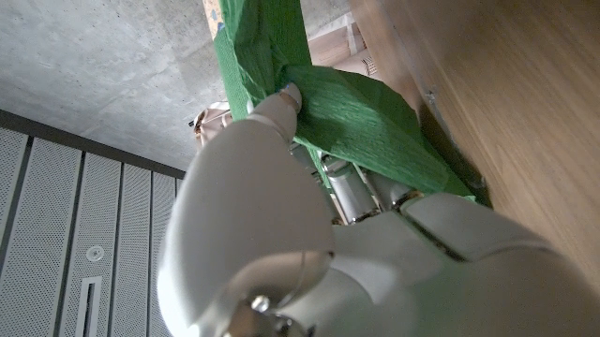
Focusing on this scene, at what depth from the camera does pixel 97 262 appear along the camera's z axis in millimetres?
1082

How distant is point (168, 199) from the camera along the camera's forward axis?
62.15 inches

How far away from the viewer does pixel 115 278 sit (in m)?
1.134

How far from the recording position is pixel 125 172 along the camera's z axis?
53.29 inches

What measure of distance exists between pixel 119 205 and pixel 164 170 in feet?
1.356

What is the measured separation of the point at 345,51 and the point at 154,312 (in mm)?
1672

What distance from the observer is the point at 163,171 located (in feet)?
5.290

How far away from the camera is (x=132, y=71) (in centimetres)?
91.9

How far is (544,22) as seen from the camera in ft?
0.558

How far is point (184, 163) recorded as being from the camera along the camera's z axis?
1.672 m

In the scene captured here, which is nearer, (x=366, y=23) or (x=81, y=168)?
(x=366, y=23)

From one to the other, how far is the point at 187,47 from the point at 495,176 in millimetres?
1061

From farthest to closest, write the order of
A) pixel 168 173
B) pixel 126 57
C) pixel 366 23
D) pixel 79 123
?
pixel 168 173, pixel 79 123, pixel 126 57, pixel 366 23

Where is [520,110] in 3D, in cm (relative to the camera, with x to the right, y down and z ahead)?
(23.4, -6.0, 21.7)

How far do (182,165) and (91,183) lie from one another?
22.87 inches

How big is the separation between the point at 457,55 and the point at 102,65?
1205 millimetres

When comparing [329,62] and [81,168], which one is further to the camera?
[81,168]

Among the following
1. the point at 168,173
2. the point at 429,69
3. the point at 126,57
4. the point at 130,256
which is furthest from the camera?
the point at 168,173

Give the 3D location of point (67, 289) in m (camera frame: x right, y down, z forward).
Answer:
(-1.045, 0.489, 0.955)

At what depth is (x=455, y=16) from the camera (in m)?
0.270

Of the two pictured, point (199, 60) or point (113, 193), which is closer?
point (199, 60)

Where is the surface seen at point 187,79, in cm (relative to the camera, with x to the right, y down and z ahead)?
(-52.3, -42.3, 101.4)

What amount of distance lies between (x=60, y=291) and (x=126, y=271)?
10.58 inches
